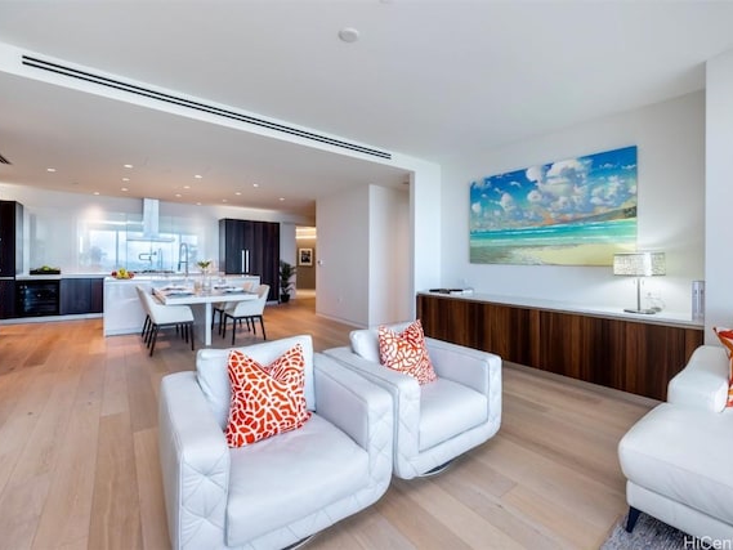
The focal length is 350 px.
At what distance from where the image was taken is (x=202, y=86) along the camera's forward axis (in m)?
3.12

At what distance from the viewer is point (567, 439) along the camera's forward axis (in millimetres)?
2298

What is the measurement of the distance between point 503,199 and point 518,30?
2393mm

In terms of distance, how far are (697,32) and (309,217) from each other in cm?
904

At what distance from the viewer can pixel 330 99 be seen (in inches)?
130

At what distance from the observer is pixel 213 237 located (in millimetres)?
9042

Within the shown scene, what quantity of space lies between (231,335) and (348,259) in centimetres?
240

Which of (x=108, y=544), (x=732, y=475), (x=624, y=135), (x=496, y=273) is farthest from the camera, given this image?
(x=496, y=273)

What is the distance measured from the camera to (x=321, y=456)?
1446 mm

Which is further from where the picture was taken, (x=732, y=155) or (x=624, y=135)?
(x=624, y=135)

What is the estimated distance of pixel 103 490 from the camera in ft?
6.01

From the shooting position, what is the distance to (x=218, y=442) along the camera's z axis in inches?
47.7

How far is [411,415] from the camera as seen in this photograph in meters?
1.70

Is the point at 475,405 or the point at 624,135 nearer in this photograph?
the point at 475,405

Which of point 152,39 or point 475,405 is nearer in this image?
point 475,405

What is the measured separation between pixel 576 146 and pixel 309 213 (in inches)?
284

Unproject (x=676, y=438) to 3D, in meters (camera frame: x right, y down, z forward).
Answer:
(1.30, 0.68, 1.41)

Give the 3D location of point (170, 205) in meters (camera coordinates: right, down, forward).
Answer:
(-4.69, -1.67, 8.50)

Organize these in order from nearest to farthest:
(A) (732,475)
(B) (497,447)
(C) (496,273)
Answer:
(A) (732,475)
(B) (497,447)
(C) (496,273)

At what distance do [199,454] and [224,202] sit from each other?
8128 mm

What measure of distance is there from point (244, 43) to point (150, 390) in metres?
2.99

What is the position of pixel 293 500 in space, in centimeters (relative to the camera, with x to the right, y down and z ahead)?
(-27, 82, 128)

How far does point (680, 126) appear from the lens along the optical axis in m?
3.09
